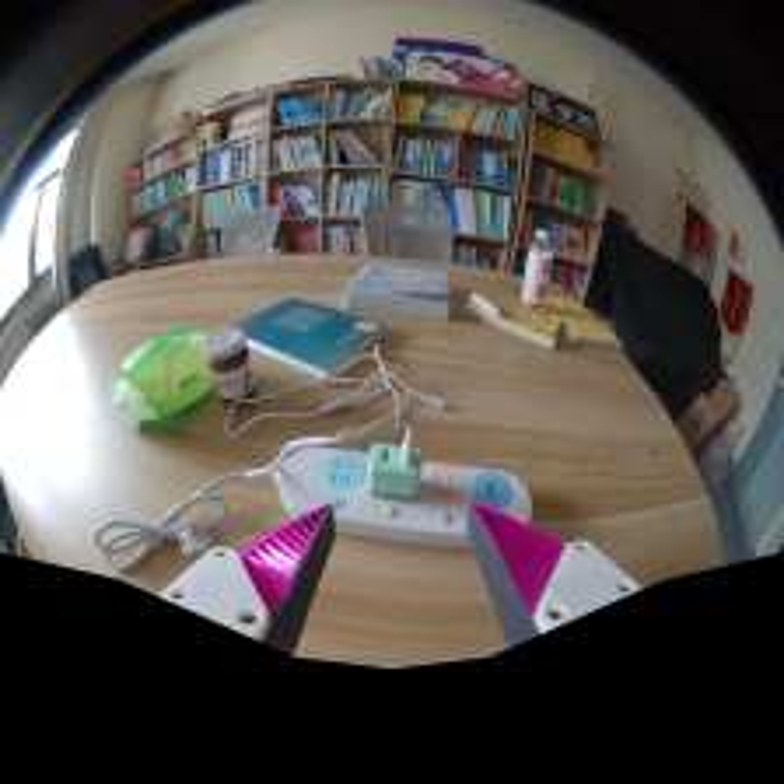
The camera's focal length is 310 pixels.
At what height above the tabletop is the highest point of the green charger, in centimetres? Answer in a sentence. It reaches 7.3 cm.
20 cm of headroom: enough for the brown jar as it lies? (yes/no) Yes.
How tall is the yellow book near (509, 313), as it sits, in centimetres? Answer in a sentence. Its top is 3.9 cm up.
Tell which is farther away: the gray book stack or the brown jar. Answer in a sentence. The gray book stack, it's more distant.
